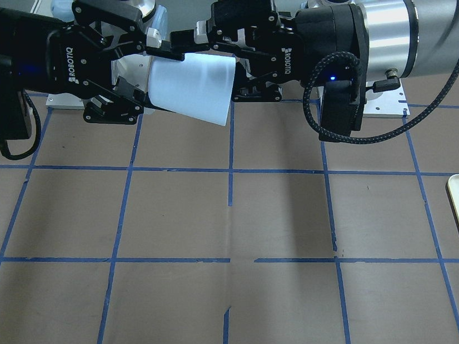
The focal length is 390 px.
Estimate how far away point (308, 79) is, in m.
0.383
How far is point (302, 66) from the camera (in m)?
0.374
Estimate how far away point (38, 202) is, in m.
0.902
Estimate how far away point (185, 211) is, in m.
0.907
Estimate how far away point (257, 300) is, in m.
0.809
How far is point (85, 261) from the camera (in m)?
0.834
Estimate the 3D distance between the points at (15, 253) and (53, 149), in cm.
28.6
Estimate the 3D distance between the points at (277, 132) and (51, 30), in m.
0.714
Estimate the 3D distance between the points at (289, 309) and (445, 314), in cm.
32.6
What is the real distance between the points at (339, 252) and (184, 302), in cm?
35.4
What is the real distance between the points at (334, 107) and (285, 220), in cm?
58.0
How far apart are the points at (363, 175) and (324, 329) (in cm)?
40.2
